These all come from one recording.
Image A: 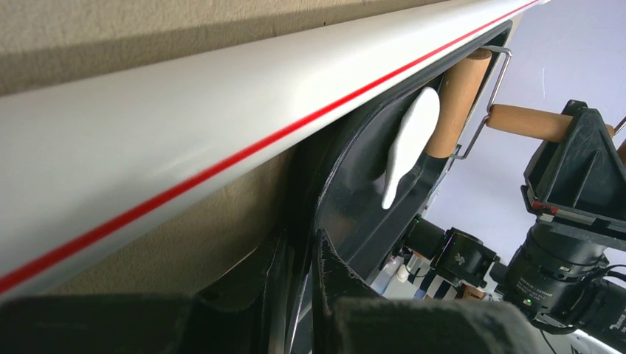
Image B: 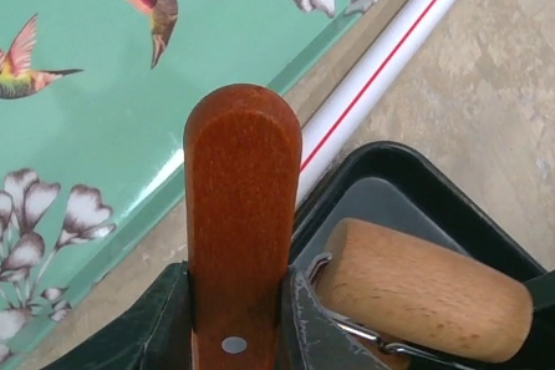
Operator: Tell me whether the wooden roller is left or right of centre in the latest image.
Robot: right
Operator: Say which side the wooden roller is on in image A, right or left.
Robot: right
